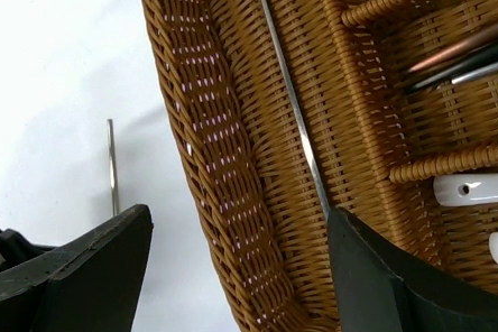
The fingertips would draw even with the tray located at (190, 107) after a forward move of 5.3 in.
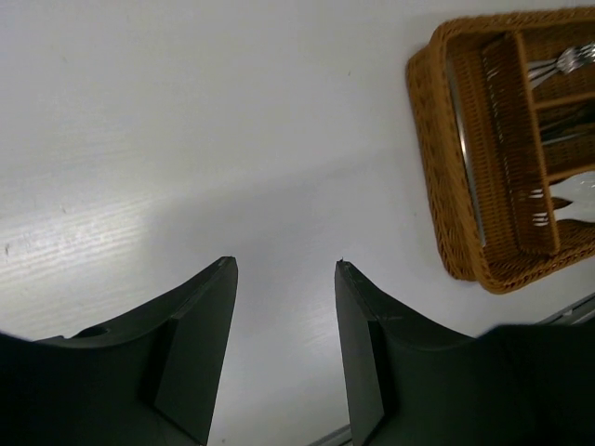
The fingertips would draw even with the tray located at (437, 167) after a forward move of 8.8 in.
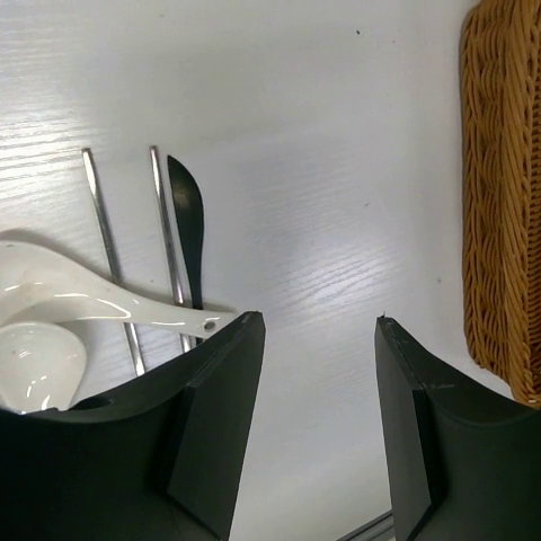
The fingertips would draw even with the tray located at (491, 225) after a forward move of 5.0 in.
